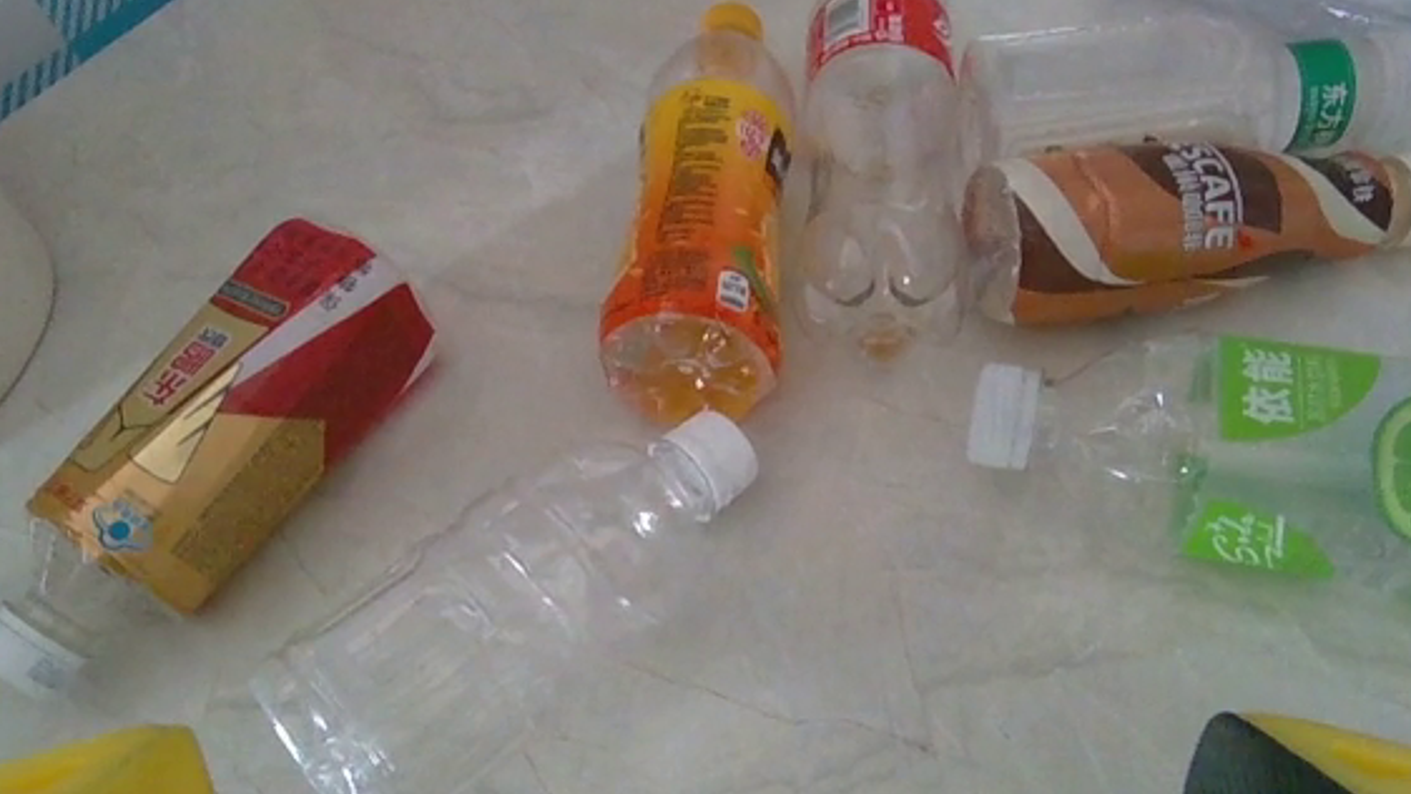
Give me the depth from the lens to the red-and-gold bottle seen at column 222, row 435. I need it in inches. 12.8 in
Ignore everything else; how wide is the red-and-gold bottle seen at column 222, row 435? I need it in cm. 6.8 cm
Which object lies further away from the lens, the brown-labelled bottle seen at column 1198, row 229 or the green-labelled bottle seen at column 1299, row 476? The brown-labelled bottle
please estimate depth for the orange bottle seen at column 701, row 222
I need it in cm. 34.1 cm
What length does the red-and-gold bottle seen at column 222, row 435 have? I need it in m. 0.178 m
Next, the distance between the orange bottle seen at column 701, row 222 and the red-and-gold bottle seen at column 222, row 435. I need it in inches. 6.9 in
